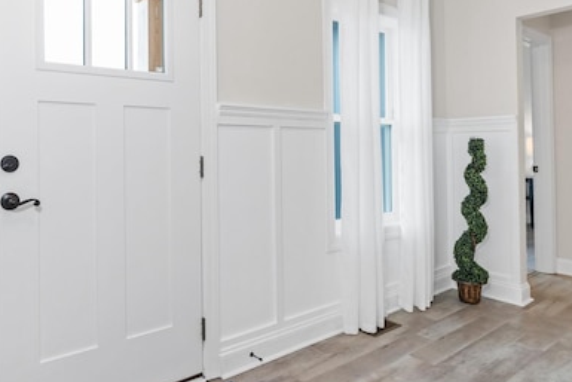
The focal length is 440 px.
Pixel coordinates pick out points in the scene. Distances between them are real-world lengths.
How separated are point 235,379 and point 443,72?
116 inches

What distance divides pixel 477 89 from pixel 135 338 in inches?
124

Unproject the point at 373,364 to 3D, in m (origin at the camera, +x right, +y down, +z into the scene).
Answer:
(0.45, 0.91, 2.55)

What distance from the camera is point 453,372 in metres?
2.50

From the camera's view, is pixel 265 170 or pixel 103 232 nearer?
pixel 103 232

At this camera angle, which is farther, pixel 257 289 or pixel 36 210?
pixel 257 289

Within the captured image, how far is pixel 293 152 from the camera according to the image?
2637 millimetres

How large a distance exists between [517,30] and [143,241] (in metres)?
3.22

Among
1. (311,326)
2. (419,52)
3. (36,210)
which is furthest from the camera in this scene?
(419,52)

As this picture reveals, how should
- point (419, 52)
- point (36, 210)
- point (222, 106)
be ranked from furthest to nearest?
point (419, 52), point (222, 106), point (36, 210)

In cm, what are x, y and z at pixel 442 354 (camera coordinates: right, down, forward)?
(85, 90, 271)

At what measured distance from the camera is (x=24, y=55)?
63.2 inches

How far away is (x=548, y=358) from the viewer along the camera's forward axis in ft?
8.92

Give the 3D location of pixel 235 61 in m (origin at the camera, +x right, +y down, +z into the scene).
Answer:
(-0.28, -0.70, 2.30)

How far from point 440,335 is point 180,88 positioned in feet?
7.20

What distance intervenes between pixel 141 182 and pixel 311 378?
51.7 inches

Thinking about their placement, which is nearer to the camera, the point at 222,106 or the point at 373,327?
the point at 222,106

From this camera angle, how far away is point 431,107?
3.54 m

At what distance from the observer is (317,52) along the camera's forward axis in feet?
8.92

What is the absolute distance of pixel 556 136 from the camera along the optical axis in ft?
14.7

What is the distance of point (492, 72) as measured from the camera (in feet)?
11.8

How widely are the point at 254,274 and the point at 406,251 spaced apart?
1.33m

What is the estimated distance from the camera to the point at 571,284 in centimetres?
421
